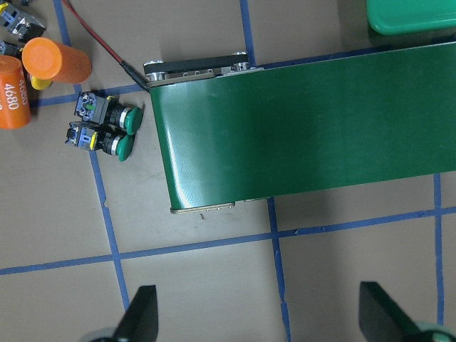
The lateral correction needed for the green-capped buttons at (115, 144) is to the left.
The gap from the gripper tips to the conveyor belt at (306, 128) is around 26 centimeters.
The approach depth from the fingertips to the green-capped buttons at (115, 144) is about 28 centimeters.
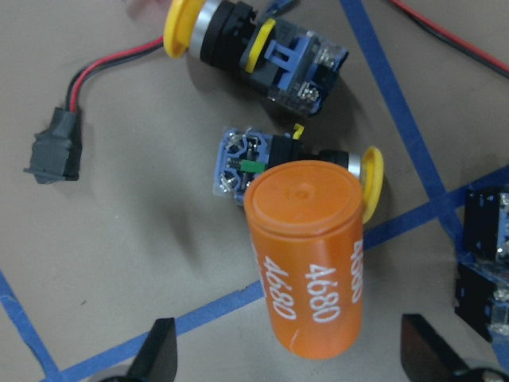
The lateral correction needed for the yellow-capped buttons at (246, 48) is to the left.
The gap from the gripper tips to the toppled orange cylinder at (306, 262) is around 4 centimeters.
